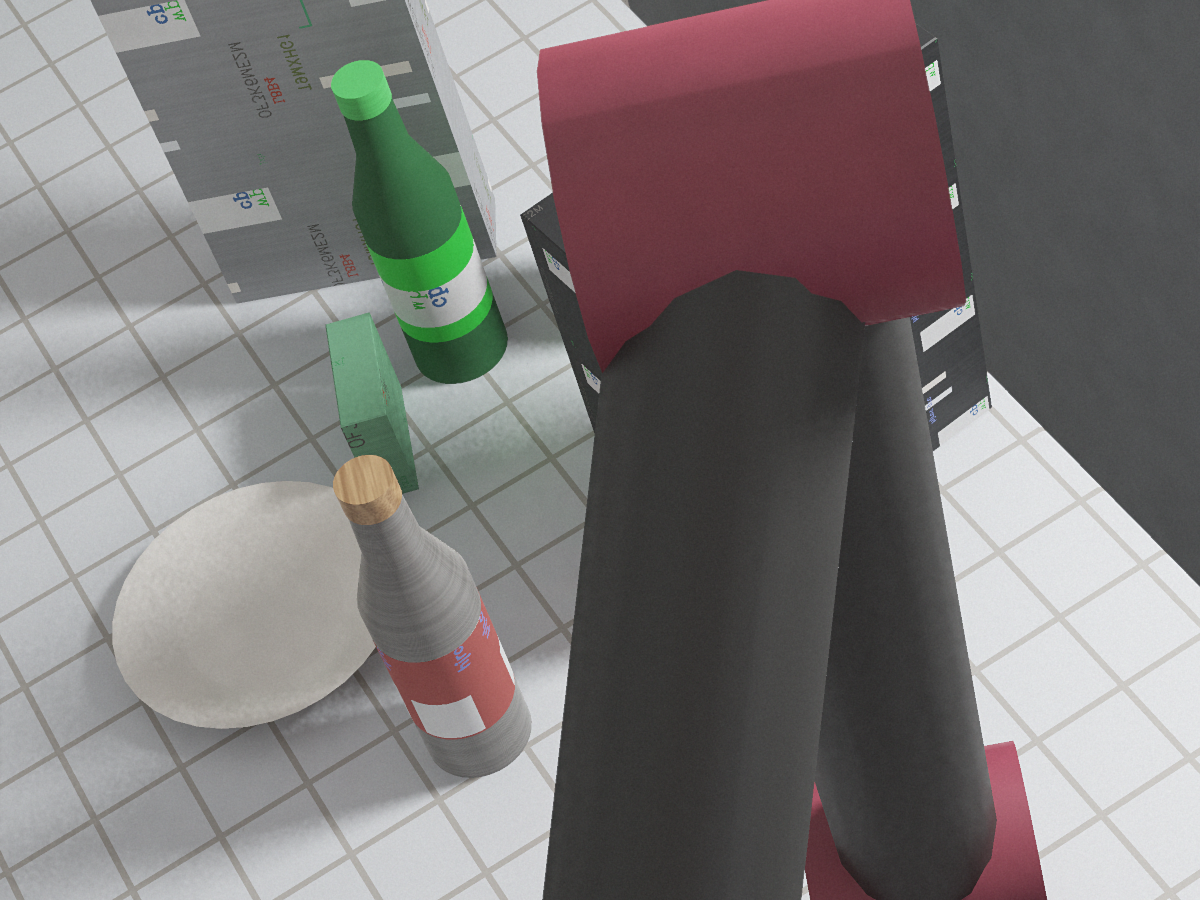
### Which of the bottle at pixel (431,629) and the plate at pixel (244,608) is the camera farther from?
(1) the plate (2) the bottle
1

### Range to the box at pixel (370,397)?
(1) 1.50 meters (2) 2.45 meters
1

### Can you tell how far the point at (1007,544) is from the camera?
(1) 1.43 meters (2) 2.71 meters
1

